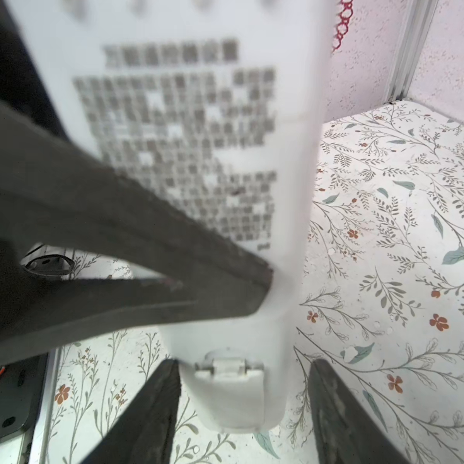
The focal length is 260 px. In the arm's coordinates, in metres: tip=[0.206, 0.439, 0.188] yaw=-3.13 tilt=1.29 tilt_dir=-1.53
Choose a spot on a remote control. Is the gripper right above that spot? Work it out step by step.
Remote control: pixel (198, 132)
Going straight down, the gripper lands at: (242, 373)
Error right in the picture ≈ 0.002 m
Error up in the picture ≈ 0.008 m
Picture right, in the arm's axes = (cos(yaw), sin(yaw)) = (cos(-3.13), sin(-3.13)) = (-1.000, -0.012)
Picture up, in the arm's axes = (-sin(yaw), cos(yaw)) = (0.012, -1.000)
Move = error right · picture right + error up · picture up = 0.002 · (-1.000, -0.012) + 0.008 · (0.012, -1.000) = (-0.002, -0.008) m
Goal = tip + move = (0.206, 0.439) + (-0.002, -0.008) = (0.204, 0.431) m
Length of the move = √((-0.002)² + (-0.008)²) = 0.008 m
Lined up (within 0.02 m)? 0.008 < 0.02, so yes
